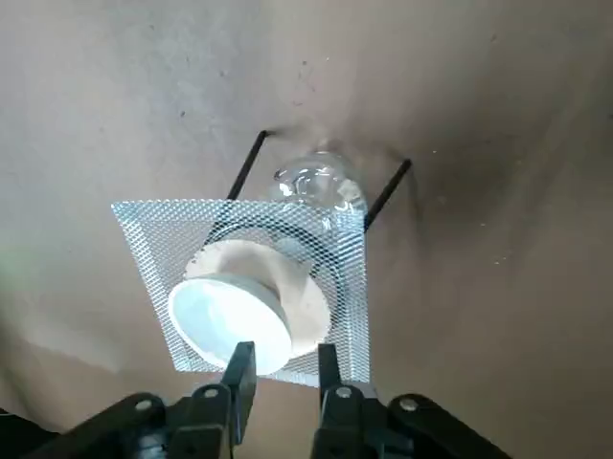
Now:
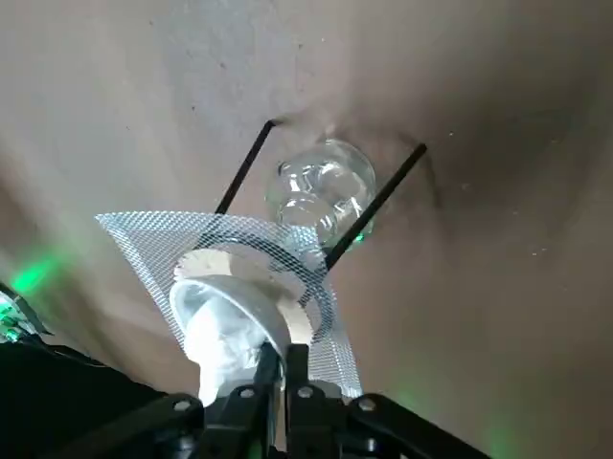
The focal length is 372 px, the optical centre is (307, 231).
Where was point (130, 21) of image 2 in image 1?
[128, 23]
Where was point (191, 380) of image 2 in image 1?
hidden
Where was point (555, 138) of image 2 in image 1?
[519, 158]
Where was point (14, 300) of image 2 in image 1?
out of view
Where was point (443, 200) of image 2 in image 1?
[422, 212]
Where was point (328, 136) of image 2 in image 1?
[320, 148]
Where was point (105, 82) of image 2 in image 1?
[85, 81]
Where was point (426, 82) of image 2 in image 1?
[417, 104]
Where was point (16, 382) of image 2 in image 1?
out of view
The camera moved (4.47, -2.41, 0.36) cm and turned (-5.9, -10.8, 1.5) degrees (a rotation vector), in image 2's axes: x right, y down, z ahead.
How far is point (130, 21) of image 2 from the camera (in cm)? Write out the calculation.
In image 1: (128, 23)
Lens distortion: small
Corrected for the turn = (128, 23) rotated by (5.9, 10.8, -1.5) degrees = (194, -9)
Shift in x = 194 - 130 = 64 px
Pixels from centre = 194 - 307 = -113 px
Depth = (focal length * move right - pixels from centre * move ahead) / shift = (372 * 4.47 - (-113) * 0.36) / 64 = (1662.84 - (-40.68)) / 64 = 1703.52 / 64 = 26.6 cm
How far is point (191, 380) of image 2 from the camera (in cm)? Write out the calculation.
In image 1: hidden, so can't triangulate
Depth ~ 72.0 cm
